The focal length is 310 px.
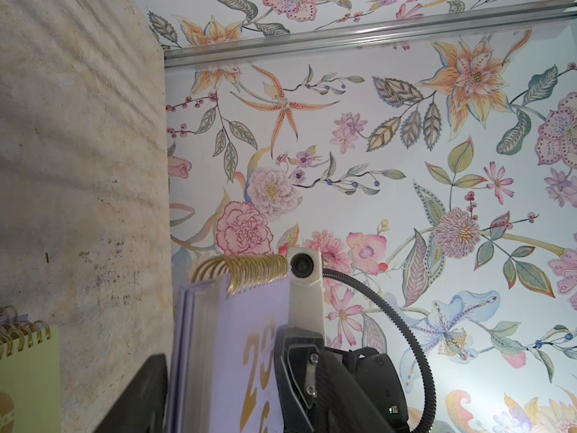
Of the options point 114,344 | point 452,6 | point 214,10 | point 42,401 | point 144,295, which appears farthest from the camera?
point 452,6

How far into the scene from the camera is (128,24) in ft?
1.56

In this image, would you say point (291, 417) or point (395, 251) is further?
point (395, 251)

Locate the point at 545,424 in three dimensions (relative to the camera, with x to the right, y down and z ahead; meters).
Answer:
(0.499, 0.383, 0.725)

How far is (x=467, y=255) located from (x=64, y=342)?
0.76 m

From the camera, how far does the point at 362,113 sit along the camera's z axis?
2.483 feet

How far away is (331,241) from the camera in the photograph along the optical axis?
0.73m

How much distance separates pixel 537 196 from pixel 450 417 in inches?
18.83

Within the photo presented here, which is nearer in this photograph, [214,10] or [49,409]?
[49,409]

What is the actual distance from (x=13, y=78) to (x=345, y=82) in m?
0.67

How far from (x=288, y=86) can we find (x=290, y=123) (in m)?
0.09

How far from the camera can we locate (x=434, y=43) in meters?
0.78

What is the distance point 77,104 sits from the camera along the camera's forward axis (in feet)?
1.07

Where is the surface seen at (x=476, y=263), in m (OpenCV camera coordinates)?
(0.396, 0.091, 0.744)

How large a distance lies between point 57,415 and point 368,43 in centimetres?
83.6

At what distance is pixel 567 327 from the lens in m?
0.74

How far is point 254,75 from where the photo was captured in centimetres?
74.9

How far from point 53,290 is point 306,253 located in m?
0.25

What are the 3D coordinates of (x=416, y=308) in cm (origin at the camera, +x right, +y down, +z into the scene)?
(26.8, 18.3, 73.1)

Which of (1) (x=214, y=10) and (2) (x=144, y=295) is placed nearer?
(2) (x=144, y=295)

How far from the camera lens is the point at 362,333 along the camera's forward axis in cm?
72.2

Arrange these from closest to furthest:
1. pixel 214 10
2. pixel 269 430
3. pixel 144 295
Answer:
pixel 269 430, pixel 144 295, pixel 214 10

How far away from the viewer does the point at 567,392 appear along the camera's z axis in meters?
0.73
